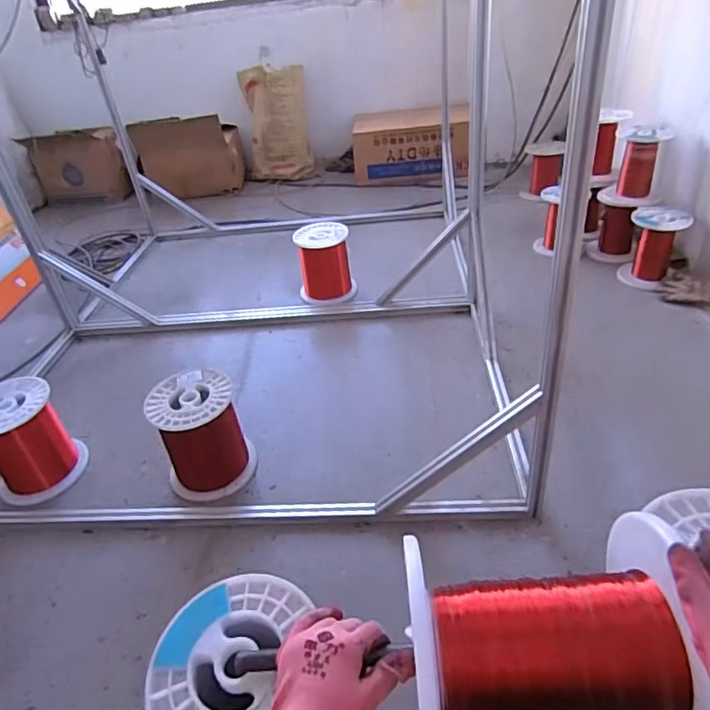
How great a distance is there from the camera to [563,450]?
130.2 centimetres

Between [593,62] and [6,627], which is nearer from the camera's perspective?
[593,62]

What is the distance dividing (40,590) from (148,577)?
0.218m

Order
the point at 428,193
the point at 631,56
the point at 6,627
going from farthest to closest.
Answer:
the point at 428,193 → the point at 631,56 → the point at 6,627

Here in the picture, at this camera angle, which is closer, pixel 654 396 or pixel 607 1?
pixel 607 1

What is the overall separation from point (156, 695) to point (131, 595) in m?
0.620

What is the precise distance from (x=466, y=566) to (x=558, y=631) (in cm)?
62.5

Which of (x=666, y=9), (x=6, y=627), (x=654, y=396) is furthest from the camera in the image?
(x=666, y=9)

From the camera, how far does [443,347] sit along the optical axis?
1581 mm

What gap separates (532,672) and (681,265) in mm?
1690

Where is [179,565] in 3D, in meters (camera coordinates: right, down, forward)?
(-0.364, 0.429, 1.097)

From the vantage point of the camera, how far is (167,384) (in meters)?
1.221

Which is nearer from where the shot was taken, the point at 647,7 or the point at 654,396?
the point at 654,396

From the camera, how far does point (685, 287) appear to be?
1.593 meters

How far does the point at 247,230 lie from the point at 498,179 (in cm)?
122.0

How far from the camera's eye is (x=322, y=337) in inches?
67.06

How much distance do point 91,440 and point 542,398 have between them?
1.186 m

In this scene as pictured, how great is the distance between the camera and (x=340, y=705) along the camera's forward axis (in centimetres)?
44.8

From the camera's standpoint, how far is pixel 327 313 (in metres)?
1.793

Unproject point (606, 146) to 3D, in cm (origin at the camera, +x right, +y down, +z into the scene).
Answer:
(90.1, -75.3, 187.2)

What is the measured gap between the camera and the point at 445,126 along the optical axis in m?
2.122

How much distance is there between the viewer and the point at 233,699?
0.498 metres

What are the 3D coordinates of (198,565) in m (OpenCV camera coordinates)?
(-0.323, 0.429, 1.097)
